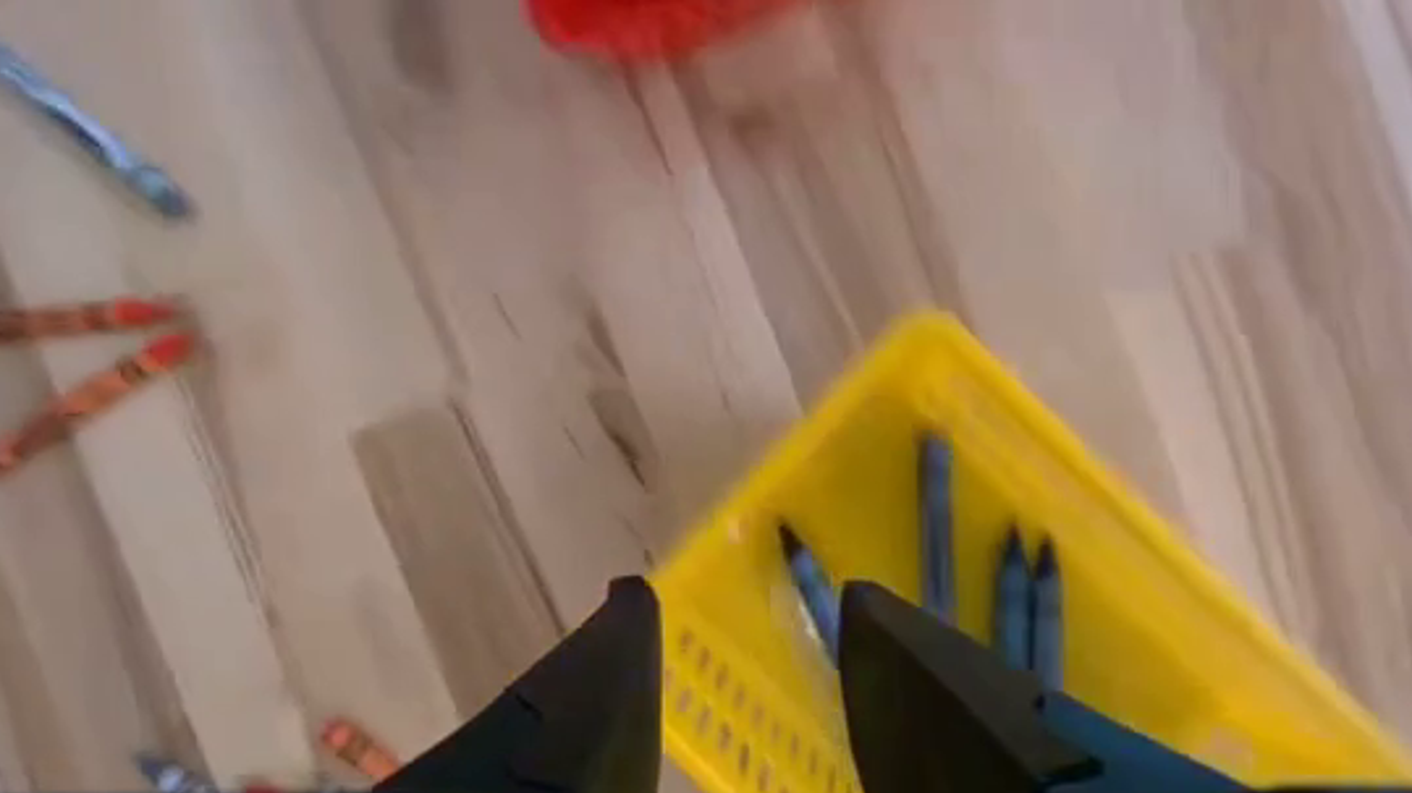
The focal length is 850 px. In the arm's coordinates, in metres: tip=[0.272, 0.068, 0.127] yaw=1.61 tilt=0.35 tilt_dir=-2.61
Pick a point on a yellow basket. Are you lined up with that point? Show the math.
Yellow basket: pixel (1185, 668)
Spot straight below the gripper: (801, 516)
Offset right in the image: about 0.105 m
Offset up in the image: about -0.041 m
Image right, in the arm's axes = (cos(yaw), sin(yaw)) = (cos(1.61), sin(1.61)) = (-0.039, 0.999)
Image up, in the arm's axes = (-sin(yaw), cos(yaw)) = (-0.999, -0.039)
Move = offset right * image right + offset up * image up = 0.105 * (-0.039, 0.999) + (-0.041) * (-0.999, -0.039) = (0.037, 0.106) m
Target = tip + move = (0.272, 0.068) + (0.037, 0.106) = (0.309, 0.174) m
Length of the move = sqrt(0.037^2 + 0.106^2) = 0.112 m
Lined up (within 0.02 m)? 0.112 >= 0.02, so no
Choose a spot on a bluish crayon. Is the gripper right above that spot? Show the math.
Bluish crayon: pixel (808, 574)
Spot straight below the gripper: (801, 516)
Offset right in the image: about 0.002 m
Offset up in the image: about -0.017 m
Image right, in the arm's axes = (cos(yaw), sin(yaw)) = (cos(1.61), sin(1.61)) = (-0.039, 0.999)
Image up, in the arm's axes = (-sin(yaw), cos(yaw)) = (-0.999, -0.039)
Move = offset right * image right + offset up * image up = 0.002 * (-0.039, 0.999) + (-0.017) * (-0.999, -0.039) = (0.017, 0.003) m
Target = tip + move = (0.272, 0.068) + (0.017, 0.003) = (0.289, 0.071) m
Length of the move = sqrt(0.017^2 + 0.003^2) = 0.017 m
Lined up (within 0.02 m)? 0.017 < 0.02, so yes
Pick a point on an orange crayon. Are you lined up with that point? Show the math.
Orange crayon: pixel (85, 401)
Spot straight below the gripper: (801, 516)
Offset right in the image: about -0.227 m
Offset up in the image: about 0.033 m
Image right, in the arm's axes = (cos(yaw), sin(yaw)) = (cos(1.61), sin(1.61)) = (-0.039, 0.999)
Image up, in the arm's axes = (-sin(yaw), cos(yaw)) = (-0.999, -0.039)
Move = offset right * image right + offset up * image up = -0.227 * (-0.039, 0.999) + 0.033 * (-0.999, -0.039) = (-0.024, -0.228) m
Target = tip + move = (0.272, 0.068) + (-0.024, -0.228) = (0.248, -0.160) m
Length of the move = sqrt((-0.024)^2 + (-0.228)^2) = 0.229 m
Lined up (within 0.02 m)? 0.229 >= 0.02, so no
